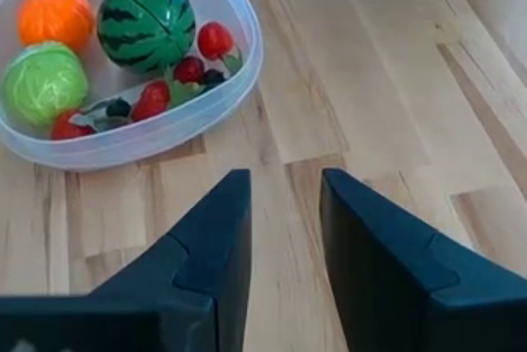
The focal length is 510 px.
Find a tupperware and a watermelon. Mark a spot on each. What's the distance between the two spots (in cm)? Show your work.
Tupperware: pixel (82, 83), depth ≈ 30.8 cm
Watermelon: pixel (144, 19), depth ≈ 30.3 cm
Gap in the image plane ≈ 5.4 cm
Depth gap = 30.8 - 30.3 = 0.5 cm
Distance = √(gap in the image plane² + depth gap²) = √(5.4² + 0.5²) = 5.4 cm
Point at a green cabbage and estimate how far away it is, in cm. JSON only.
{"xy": [41, 82], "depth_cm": 29.5}
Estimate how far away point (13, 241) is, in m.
0.287
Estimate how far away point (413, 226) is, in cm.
7.7
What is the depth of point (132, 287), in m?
0.060
